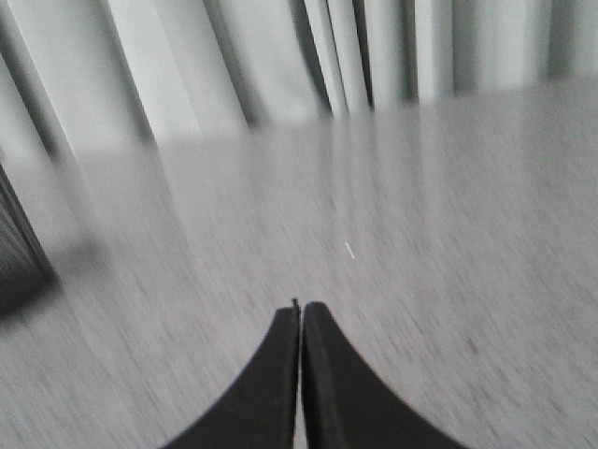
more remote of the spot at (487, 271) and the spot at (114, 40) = spot at (114, 40)
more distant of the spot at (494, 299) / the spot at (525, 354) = spot at (494, 299)
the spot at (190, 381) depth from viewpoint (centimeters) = 23
